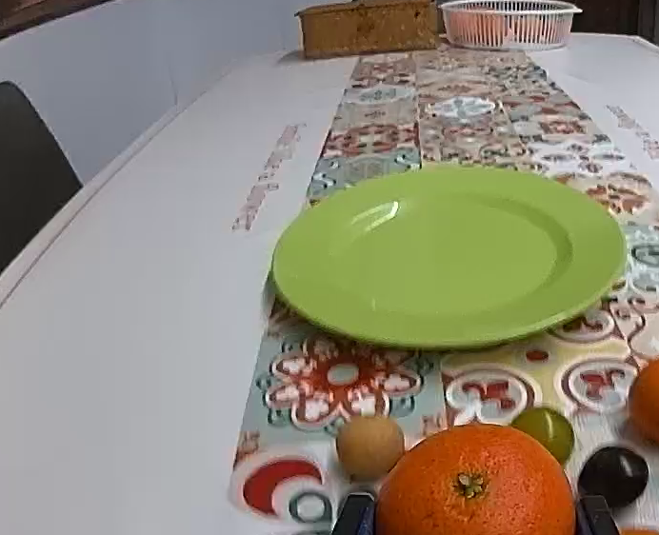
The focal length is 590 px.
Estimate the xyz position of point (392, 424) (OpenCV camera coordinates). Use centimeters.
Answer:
(2.5, 6.5, 23.5)

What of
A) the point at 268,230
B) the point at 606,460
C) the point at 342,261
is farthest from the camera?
the point at 268,230

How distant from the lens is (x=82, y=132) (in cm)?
143.9

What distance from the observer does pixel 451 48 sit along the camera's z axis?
103.5cm

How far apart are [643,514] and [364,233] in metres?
0.266

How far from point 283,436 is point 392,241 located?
0.567 feet

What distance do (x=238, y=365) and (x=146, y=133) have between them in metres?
0.603

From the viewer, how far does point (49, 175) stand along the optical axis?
1106 mm

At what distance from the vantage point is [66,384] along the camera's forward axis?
0.339 m

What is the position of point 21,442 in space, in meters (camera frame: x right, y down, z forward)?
(-0.187, 0.091, 0.301)

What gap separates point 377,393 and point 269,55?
3.646 ft

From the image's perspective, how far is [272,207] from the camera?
0.496 m

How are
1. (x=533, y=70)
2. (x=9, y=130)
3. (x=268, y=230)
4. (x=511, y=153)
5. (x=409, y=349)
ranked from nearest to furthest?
(x=409, y=349)
(x=268, y=230)
(x=511, y=153)
(x=533, y=70)
(x=9, y=130)

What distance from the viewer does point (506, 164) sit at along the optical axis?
1.637ft

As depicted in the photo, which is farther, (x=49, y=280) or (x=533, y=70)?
(x=533, y=70)

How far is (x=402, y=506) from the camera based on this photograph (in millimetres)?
101

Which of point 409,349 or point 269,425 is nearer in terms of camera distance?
point 269,425

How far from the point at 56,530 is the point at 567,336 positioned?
0.280 m

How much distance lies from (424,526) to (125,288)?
1.221 feet

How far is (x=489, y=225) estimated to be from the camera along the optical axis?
15.44 inches

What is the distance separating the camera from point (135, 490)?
0.836 ft

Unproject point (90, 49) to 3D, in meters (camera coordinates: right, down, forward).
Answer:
(-0.697, -0.621, 1.485)

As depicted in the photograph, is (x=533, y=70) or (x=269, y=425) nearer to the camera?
(x=269, y=425)
